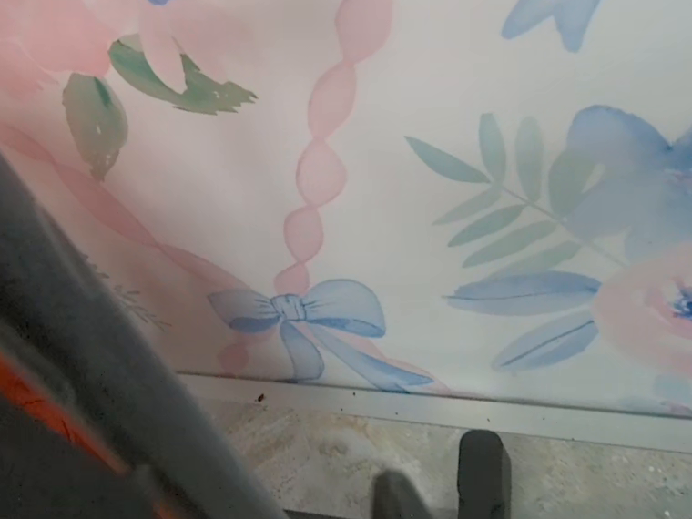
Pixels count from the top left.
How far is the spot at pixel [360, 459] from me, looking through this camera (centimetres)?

46.6

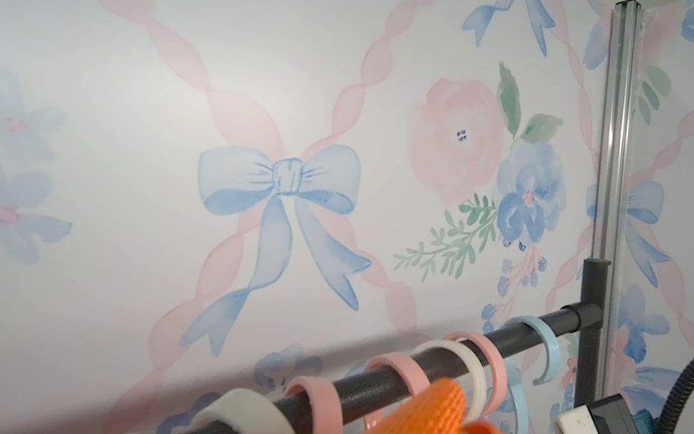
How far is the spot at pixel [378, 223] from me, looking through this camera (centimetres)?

45.0

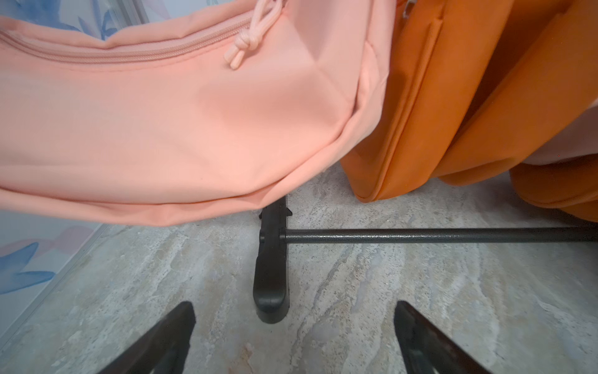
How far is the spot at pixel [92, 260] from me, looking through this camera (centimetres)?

22.3

